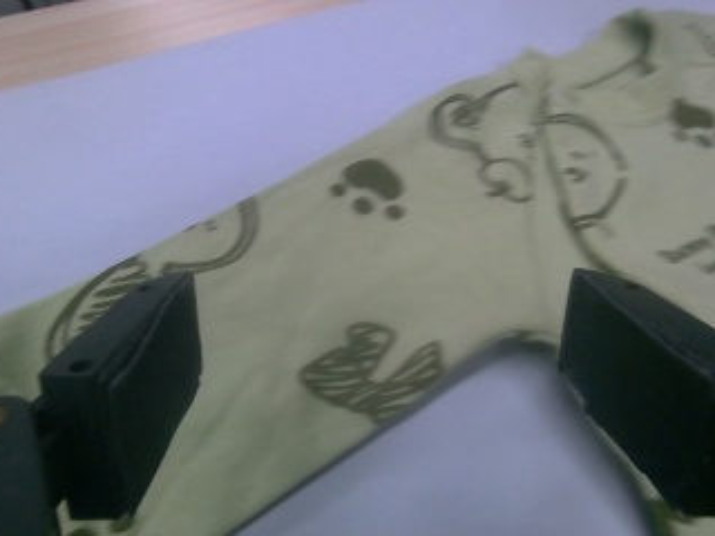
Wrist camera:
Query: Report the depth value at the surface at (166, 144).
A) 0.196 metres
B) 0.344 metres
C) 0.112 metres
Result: A) 0.196 metres
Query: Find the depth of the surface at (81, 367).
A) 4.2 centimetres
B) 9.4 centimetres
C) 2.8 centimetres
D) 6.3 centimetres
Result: D) 6.3 centimetres
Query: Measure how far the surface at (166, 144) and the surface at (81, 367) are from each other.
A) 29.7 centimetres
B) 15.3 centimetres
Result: B) 15.3 centimetres
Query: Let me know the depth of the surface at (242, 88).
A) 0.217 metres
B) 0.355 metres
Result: A) 0.217 metres
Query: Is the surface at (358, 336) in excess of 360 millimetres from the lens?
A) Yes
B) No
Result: B) No
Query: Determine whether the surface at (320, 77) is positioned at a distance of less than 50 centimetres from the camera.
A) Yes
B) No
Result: A) Yes
